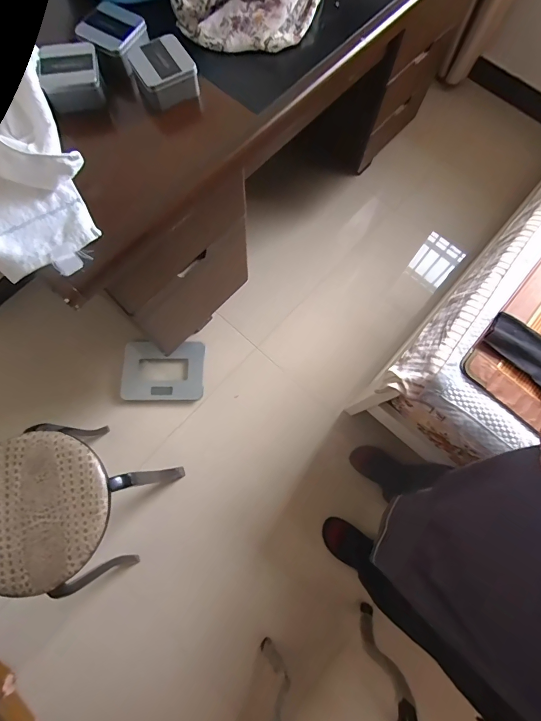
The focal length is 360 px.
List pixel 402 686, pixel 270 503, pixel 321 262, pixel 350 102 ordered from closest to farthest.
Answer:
pixel 402 686, pixel 350 102, pixel 270 503, pixel 321 262

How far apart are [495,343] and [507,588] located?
513 mm

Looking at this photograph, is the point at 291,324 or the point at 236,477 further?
the point at 291,324

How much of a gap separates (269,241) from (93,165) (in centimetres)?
178.7

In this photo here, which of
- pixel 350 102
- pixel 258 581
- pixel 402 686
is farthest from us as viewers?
pixel 258 581

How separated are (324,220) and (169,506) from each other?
1.837m

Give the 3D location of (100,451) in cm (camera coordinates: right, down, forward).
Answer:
(-56.3, 30.3, 120.2)

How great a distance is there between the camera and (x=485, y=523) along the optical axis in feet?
1.597

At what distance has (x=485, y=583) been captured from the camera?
442 mm

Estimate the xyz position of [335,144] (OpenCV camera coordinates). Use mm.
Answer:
(241, -802, 1345)

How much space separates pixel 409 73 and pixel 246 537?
1.743m

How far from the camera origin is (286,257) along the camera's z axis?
2437 millimetres

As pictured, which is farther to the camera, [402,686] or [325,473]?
[325,473]

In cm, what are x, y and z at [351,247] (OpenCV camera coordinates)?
(55.1, -76.8, 246.5)

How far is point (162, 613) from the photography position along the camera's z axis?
3.866 feet

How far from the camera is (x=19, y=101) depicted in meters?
0.550

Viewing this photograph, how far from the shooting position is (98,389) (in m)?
1.796

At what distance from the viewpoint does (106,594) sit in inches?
44.61

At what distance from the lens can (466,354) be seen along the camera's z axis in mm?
789

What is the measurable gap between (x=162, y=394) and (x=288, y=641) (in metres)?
0.960

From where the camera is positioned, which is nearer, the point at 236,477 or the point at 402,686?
the point at 402,686

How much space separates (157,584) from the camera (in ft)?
4.035

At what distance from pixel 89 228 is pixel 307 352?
7.576 feet
